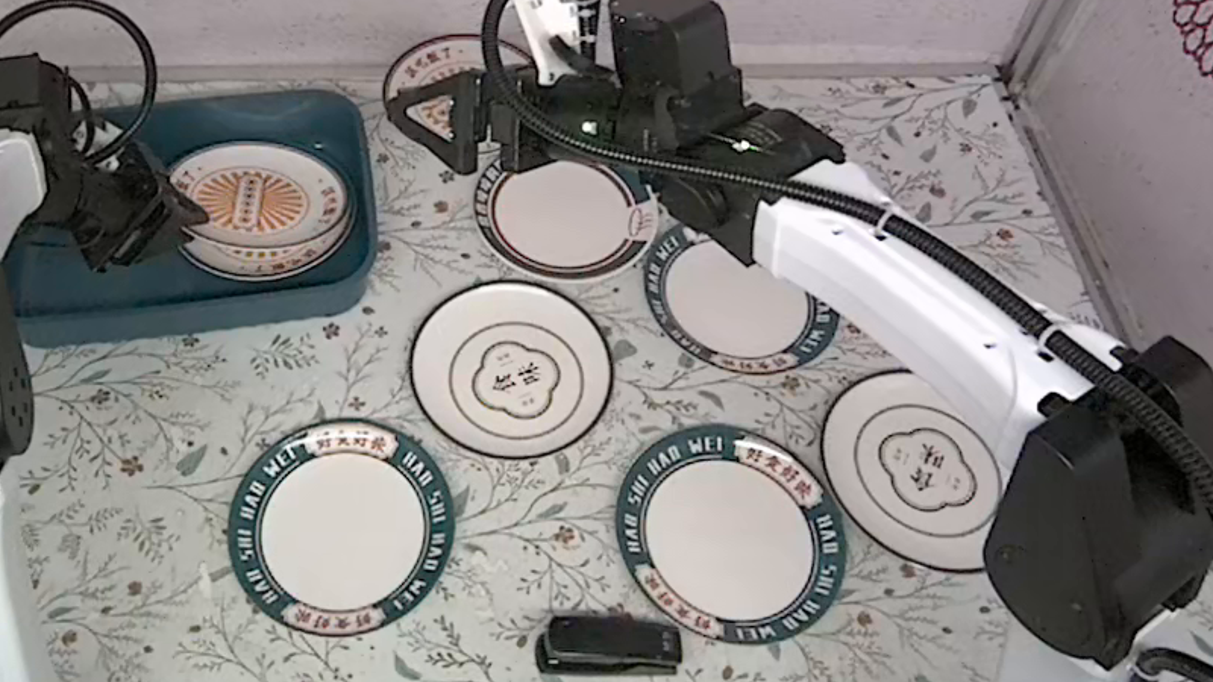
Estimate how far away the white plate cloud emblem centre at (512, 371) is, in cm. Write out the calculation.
Endpoints: (407, 371), (617, 371)
Actual span ≈ 18.6 cm
Span in pixels = 617 − 407 = 210 px
Focal length ≈ 1130 px
Distance from the camera = focal length × actual span / span in pixels = 1130 × 18.6 / 210 = 100.1 cm
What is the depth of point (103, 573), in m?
0.892
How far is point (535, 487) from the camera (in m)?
0.942
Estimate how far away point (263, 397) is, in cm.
99.3
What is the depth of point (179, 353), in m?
1.022
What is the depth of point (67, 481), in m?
0.943
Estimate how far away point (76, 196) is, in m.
0.893
